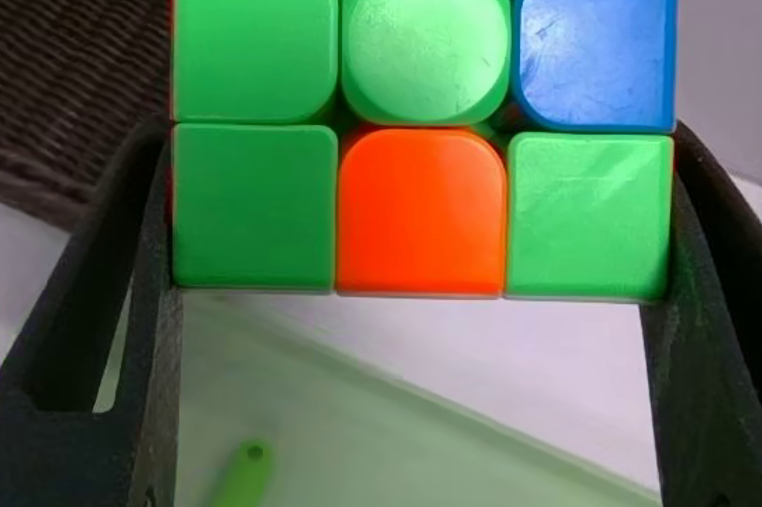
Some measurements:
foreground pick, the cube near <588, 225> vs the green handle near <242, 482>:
cube
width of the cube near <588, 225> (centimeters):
1.9
